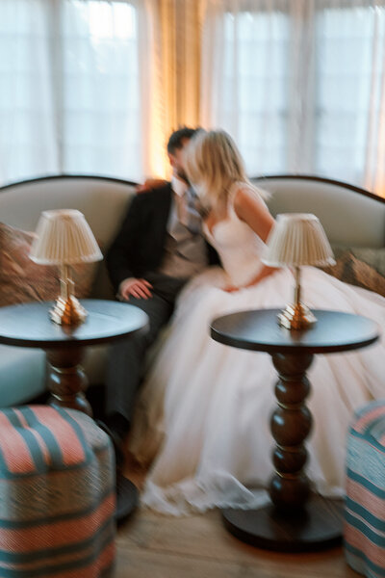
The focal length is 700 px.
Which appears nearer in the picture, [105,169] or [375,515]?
[375,515]

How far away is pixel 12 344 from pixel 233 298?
935mm

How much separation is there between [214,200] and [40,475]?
1.45 m

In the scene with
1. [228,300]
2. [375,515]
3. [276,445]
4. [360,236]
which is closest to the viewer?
[375,515]

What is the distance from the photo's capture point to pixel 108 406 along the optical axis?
2.44 metres

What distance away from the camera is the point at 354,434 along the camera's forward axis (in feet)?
6.00

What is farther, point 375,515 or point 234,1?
point 234,1

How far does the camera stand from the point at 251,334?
197 centimetres

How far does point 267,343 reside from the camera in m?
1.89

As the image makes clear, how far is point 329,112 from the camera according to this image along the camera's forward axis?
3736mm

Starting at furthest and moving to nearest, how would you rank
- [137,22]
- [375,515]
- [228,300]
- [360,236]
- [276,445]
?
[137,22] > [360,236] > [228,300] > [276,445] > [375,515]

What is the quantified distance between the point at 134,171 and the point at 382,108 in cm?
136

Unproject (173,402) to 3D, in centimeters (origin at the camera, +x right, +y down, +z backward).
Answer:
(-7, 40, -249)

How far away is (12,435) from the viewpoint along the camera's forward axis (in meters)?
1.71

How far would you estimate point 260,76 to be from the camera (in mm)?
3750

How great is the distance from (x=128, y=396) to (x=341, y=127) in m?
2.04

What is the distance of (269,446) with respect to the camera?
231 cm

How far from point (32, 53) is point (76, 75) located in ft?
0.83

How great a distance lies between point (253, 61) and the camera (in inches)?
147

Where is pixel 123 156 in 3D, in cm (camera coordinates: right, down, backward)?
(-38, -73, -386)

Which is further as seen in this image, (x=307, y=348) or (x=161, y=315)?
(x=161, y=315)

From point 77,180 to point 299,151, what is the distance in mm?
1235

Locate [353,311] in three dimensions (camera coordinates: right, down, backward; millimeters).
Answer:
(596, 84, -2594)
